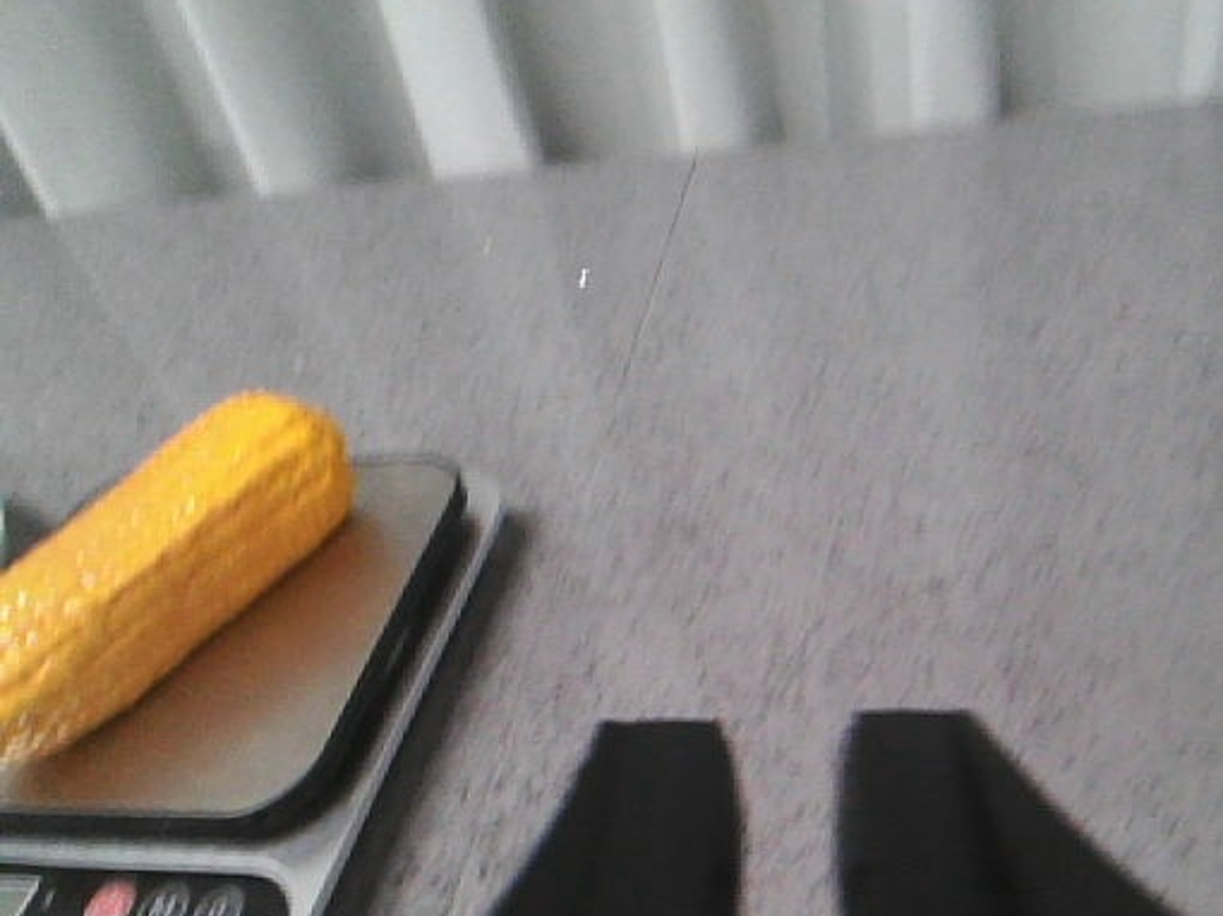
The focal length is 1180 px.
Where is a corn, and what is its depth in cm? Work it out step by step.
Pixel: (243, 492)
Edge pixels: (96, 501), (205, 638)
Size in the image = sqrt((205 - 96)^2 + (638 - 501)^2) = 175 px
Real size ≈ 4.6 cm
Depth = focal length * real size / size in the image = 1180 * 4.6 / 175 = 31.0 cm
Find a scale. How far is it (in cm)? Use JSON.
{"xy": [173, 852], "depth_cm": 29.8}
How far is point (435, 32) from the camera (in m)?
0.645
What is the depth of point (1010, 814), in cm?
9.0
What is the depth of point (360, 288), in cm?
57.5
